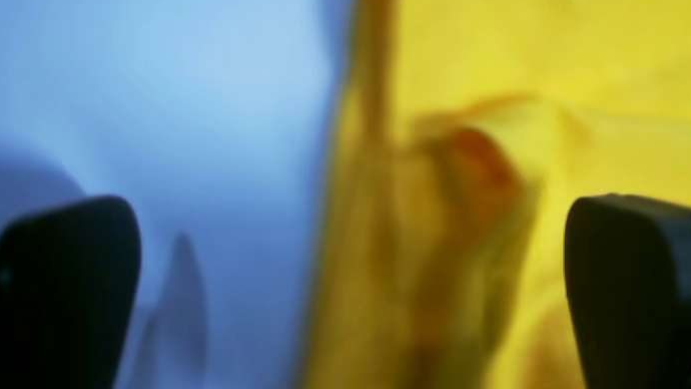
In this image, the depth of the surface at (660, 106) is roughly 16.3 centimetres.
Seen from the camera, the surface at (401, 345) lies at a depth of 14.9 centimetres.
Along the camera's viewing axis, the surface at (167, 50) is 16.3 centimetres out.
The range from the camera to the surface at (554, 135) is 15.4 centimetres.
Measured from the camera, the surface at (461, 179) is 15.3 centimetres away.
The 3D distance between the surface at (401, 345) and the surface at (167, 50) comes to 10.8 centimetres.
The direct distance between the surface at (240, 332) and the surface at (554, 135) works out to 10.6 centimetres.
